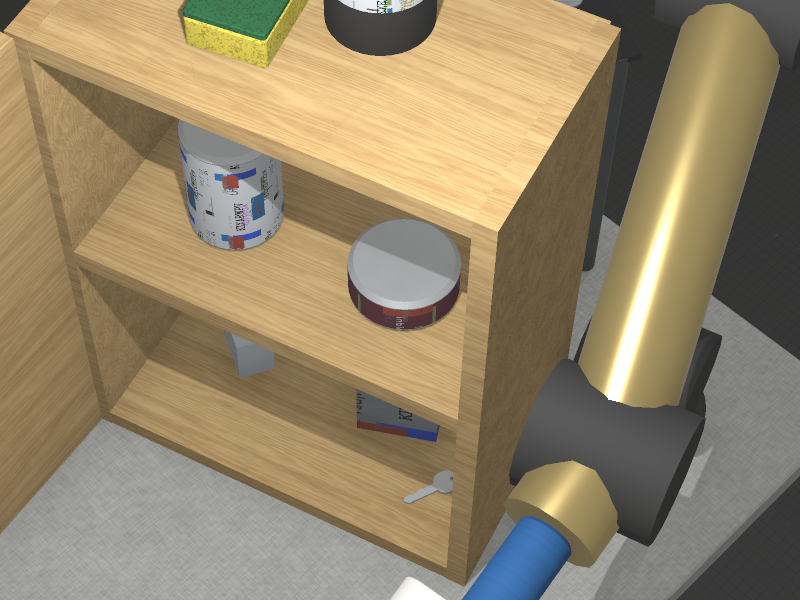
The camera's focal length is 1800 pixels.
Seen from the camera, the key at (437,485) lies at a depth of 1.54 meters.
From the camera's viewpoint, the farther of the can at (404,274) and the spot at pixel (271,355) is the spot at pixel (271,355).
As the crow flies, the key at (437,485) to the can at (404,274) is 0.27 meters.
